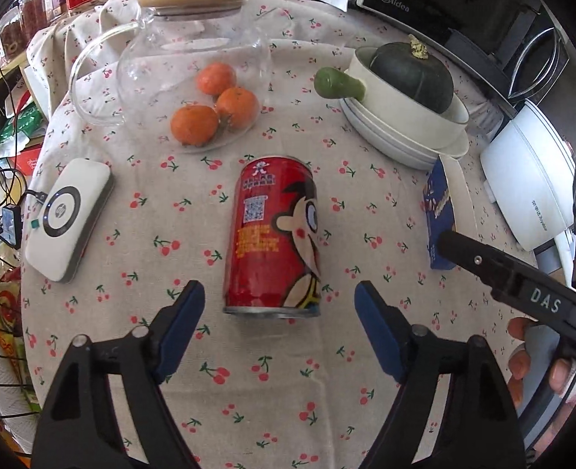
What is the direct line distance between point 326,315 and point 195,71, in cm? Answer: 25.5 centimetres.
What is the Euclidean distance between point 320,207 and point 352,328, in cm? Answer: 9.2 centimetres.
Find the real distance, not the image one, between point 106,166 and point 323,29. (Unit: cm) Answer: 27.9 centimetres.
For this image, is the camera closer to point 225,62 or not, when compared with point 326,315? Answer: No.
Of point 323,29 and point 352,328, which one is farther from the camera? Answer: Point 323,29.
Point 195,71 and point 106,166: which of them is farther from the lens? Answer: Point 195,71.
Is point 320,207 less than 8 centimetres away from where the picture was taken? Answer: No.
